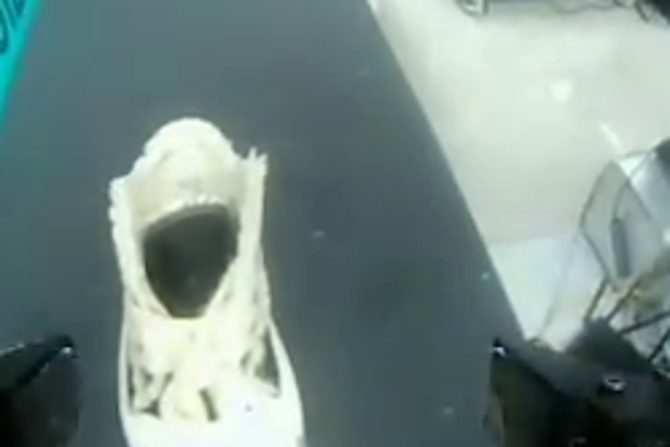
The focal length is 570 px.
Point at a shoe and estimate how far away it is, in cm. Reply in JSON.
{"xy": [203, 343], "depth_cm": 25.6}
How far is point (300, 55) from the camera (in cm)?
53.7
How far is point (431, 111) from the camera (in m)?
1.521
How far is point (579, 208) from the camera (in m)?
1.242
